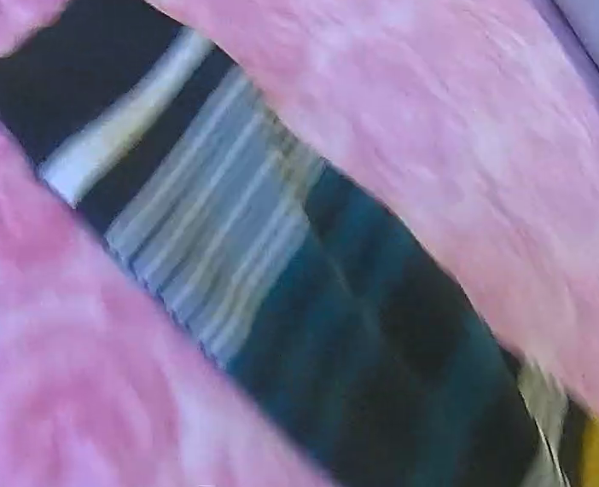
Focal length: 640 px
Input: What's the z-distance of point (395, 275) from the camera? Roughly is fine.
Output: About 251 millimeters
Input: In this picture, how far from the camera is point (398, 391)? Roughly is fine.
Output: About 234 millimeters
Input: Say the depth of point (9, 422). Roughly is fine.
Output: About 155 millimeters
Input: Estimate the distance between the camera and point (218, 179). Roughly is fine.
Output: About 222 millimeters
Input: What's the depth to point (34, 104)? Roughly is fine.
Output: About 193 millimeters
